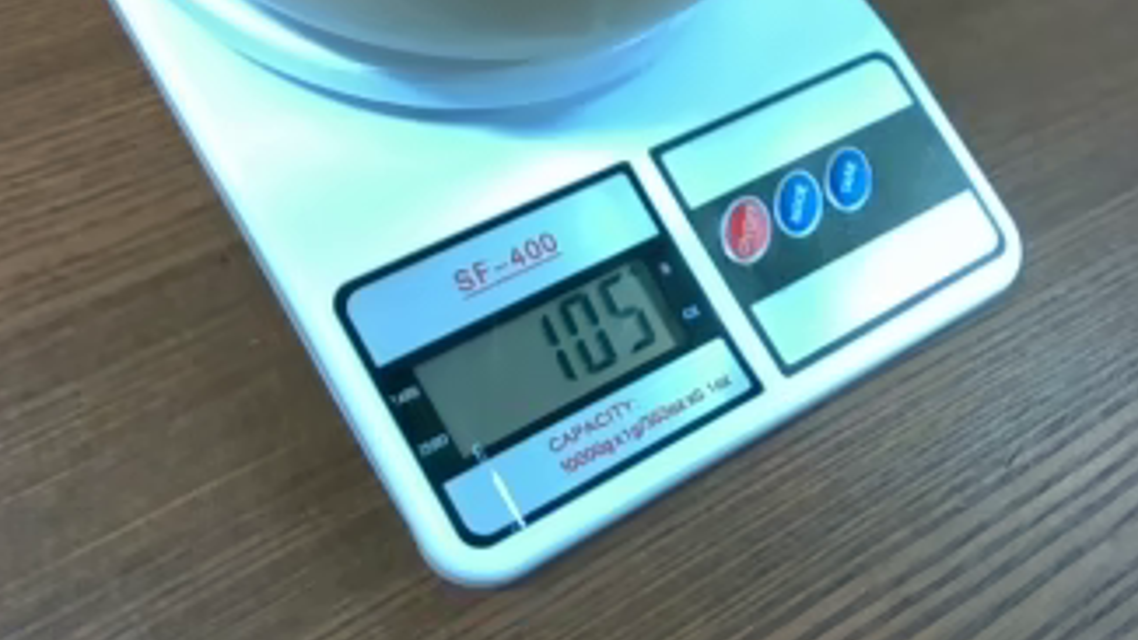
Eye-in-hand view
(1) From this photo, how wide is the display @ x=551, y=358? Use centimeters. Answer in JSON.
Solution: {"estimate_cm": 2.0}
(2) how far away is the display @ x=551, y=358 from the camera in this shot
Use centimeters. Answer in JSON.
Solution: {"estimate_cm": 22.0}
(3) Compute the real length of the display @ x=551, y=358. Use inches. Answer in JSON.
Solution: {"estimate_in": 2.0}
